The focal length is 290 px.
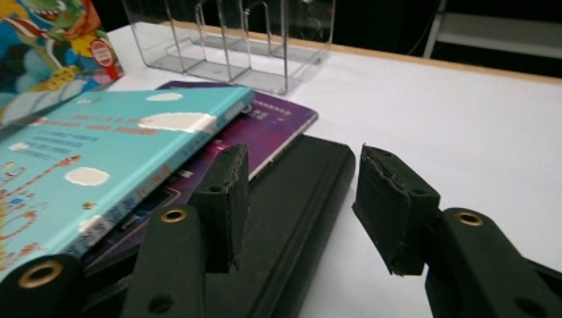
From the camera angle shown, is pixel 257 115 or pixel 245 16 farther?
pixel 245 16

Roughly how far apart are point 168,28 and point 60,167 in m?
0.254

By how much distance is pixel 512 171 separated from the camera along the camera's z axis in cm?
23.2

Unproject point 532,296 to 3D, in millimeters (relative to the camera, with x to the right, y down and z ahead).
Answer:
(43, 23, 48)

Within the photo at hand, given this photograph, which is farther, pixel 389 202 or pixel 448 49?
pixel 448 49

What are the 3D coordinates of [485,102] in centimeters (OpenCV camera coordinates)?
(22.4, -6.1, 31.2)

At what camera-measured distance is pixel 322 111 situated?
311 mm

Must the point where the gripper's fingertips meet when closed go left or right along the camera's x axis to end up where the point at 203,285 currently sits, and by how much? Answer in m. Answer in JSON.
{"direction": "left", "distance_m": 0.023}

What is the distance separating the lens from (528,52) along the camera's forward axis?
4.718 feet

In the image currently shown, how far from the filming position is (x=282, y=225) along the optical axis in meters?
0.155

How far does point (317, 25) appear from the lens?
36.5 centimetres

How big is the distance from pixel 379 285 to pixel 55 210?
0.588 feet

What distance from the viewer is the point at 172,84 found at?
306mm

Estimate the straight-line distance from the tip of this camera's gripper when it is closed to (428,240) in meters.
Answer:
0.050

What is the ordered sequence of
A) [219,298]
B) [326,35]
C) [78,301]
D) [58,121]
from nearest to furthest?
[78,301] → [219,298] → [58,121] → [326,35]

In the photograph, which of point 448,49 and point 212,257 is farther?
point 448,49

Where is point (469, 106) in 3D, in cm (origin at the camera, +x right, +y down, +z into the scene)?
(20.4, -5.6, 30.8)

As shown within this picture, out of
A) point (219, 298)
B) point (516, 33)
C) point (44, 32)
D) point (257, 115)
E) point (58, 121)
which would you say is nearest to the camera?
point (219, 298)

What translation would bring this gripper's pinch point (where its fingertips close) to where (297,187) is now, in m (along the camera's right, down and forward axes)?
(0.002, 0.011, 0.064)

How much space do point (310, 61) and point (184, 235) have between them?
0.351m

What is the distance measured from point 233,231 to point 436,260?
53 millimetres

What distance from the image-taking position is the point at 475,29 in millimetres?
1489

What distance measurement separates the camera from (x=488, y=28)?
4.798 feet

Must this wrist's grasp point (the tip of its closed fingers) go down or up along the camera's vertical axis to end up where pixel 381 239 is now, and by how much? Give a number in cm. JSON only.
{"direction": "down", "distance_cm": 1.9}

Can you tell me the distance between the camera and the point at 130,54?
46.7 centimetres

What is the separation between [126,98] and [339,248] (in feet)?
0.757

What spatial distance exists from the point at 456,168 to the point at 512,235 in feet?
0.211
